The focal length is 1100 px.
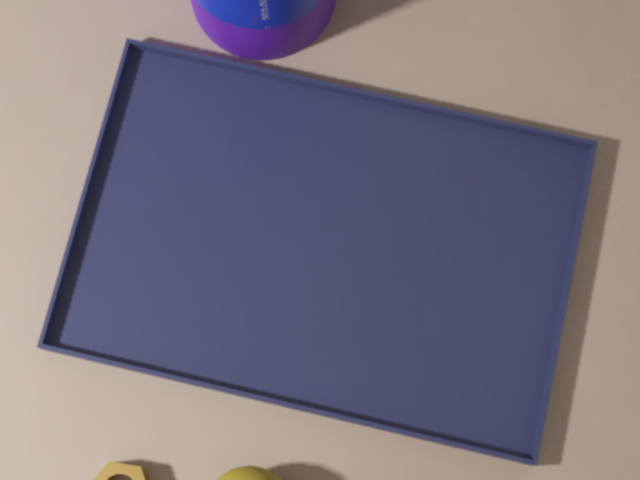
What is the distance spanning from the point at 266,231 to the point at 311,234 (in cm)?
2.2

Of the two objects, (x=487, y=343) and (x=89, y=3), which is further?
(x=89, y=3)

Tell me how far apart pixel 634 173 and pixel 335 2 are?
174 mm

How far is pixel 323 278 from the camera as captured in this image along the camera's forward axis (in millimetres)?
532

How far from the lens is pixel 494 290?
1.739 ft

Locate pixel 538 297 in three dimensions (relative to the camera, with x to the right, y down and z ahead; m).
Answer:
(0.106, 0.028, 0.529)

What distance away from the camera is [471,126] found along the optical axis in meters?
0.55

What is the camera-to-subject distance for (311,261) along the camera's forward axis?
53.4 cm

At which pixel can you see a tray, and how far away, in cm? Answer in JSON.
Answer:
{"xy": [325, 250], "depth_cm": 53.5}

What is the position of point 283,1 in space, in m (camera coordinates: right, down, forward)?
(-0.017, -0.108, 0.496)

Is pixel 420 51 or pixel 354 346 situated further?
pixel 420 51

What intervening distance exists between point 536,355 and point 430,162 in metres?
0.11

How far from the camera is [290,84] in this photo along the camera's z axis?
554 millimetres

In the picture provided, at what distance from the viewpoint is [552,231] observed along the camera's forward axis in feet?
1.76

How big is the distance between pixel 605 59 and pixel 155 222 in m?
0.24

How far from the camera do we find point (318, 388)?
0.52 m

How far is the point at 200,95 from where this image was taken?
55.3 cm

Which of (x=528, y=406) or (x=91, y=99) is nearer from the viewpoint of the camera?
(x=528, y=406)
